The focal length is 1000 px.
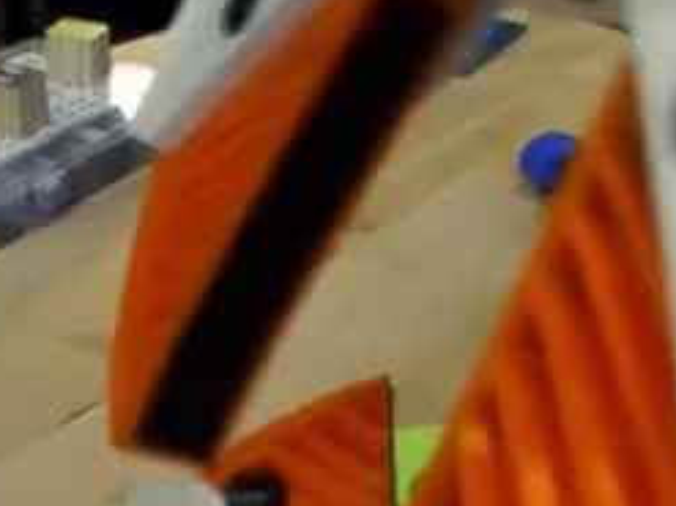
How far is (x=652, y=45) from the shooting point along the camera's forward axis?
0.072m

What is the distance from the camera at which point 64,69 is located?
23.44 inches

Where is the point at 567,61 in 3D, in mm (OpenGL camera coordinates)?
(197, 162, -862)

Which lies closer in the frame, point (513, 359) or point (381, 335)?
point (513, 359)

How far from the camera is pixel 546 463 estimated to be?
0.078 meters

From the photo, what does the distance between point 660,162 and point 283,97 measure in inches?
2.32

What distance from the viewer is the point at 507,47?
34.53 inches

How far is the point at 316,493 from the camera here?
0.412 ft

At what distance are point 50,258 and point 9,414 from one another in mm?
124

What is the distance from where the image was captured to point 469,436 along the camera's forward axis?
0.086 metres

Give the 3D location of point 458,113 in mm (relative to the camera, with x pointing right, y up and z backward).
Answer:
(88, 100, -733)

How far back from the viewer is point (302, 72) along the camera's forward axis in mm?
117

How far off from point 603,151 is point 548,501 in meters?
0.030

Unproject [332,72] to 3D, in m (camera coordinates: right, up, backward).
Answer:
(0.000, 0.020, -0.116)

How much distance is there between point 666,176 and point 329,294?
0.441 metres

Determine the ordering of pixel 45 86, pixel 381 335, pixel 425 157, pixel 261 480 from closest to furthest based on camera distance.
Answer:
pixel 261 480 → pixel 381 335 → pixel 45 86 → pixel 425 157

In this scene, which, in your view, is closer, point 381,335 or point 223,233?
point 223,233

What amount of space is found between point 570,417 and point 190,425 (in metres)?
0.066

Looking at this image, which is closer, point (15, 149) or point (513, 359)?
point (513, 359)

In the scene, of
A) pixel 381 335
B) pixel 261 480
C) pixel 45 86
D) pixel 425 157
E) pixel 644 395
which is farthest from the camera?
pixel 425 157

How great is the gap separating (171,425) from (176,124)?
3.9 cm

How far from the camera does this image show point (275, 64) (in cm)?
12.0

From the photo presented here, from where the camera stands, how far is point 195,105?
0.416ft
